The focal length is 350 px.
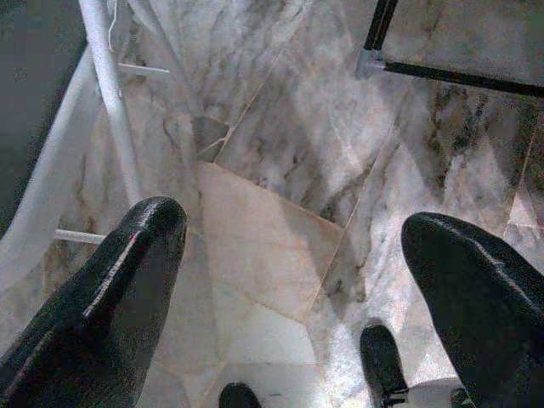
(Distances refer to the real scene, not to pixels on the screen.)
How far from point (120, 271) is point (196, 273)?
2.025 ft

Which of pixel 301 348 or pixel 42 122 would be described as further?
pixel 301 348

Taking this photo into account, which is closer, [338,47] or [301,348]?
[301,348]

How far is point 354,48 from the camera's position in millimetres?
820

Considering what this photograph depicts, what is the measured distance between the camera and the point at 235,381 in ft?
2.010

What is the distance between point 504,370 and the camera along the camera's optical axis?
0.212ft

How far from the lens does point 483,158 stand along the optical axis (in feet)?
2.489

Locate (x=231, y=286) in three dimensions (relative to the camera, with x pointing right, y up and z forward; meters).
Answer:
(-0.083, -0.156, 0.656)

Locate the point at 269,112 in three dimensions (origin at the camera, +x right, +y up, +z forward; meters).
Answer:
(-0.012, 0.200, 0.761)

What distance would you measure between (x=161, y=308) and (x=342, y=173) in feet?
2.193

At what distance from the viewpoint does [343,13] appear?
0.849m

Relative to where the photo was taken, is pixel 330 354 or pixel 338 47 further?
pixel 338 47

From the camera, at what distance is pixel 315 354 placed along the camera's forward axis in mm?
630

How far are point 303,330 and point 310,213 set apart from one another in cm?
22.3

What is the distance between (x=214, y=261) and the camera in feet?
2.186

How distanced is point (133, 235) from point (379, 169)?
0.711 metres

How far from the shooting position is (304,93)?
0.779 metres

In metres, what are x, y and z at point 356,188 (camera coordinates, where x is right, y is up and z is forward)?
(0.168, 0.032, 0.720)

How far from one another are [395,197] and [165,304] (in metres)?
0.688

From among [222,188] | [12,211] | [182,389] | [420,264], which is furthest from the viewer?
[222,188]

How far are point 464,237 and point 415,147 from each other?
0.738 metres

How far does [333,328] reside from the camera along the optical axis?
25.34 inches

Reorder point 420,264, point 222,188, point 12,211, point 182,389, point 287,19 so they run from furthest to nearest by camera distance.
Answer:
point 287,19 > point 222,188 > point 182,389 > point 12,211 > point 420,264
